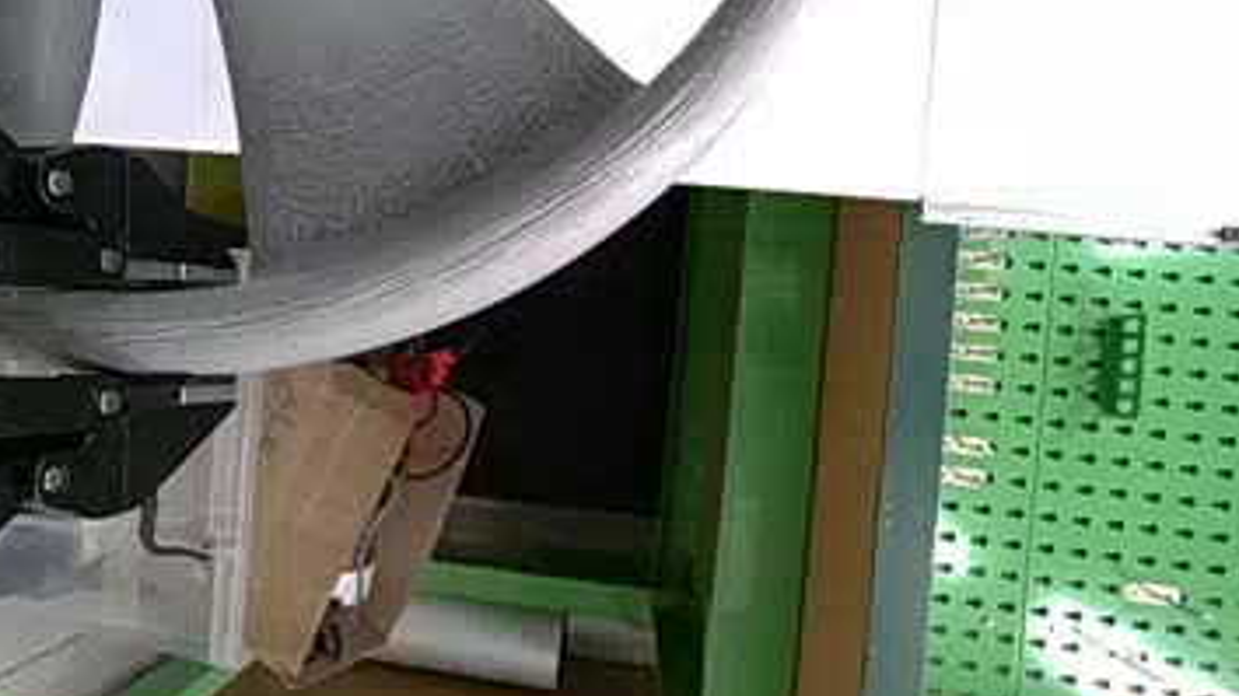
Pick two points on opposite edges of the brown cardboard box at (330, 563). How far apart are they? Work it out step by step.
Physical size ≈ 31.0 cm
Opposite edges: (299, 684), (378, 383)
Apparent size = √((378 − 299)² + (684 − 383)²) = 311 px
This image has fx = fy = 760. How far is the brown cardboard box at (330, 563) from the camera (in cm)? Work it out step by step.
Depth = focal length × physical size / apparent size = 760 × 31.0 / 311 = 75.8 cm
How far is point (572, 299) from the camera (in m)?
1.339
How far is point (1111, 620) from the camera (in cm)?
116.5
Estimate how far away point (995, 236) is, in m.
1.210
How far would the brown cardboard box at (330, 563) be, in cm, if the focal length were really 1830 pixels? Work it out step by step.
Depth = focal length × physical size / apparent size = 1830 × 31.0 / 311 = 182.4 cm
